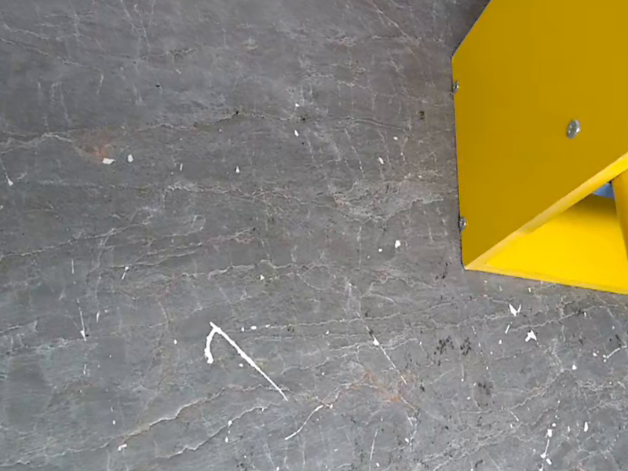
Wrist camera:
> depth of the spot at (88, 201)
36.4 cm
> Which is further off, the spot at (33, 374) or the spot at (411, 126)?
The spot at (411, 126)
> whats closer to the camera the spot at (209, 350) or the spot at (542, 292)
The spot at (209, 350)
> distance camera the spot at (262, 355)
35.5 cm
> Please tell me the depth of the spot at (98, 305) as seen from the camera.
34.1 cm
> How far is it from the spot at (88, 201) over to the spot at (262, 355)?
14.8 cm
